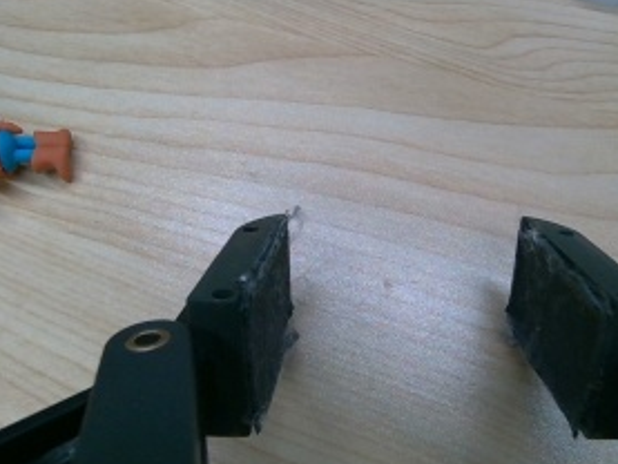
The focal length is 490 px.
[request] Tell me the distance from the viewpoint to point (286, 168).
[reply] That's 0.130 m.
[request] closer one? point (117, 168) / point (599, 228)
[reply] Point (599, 228), I think.
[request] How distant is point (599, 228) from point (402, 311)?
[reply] Somewhere around 0.054 m.
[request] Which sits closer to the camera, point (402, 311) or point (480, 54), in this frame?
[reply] Point (402, 311) sits closer.
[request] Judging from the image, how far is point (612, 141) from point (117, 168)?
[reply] 0.134 m or so.
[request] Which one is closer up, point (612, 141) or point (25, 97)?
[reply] point (612, 141)
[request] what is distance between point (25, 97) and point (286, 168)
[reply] About 0.082 m, straight-line.
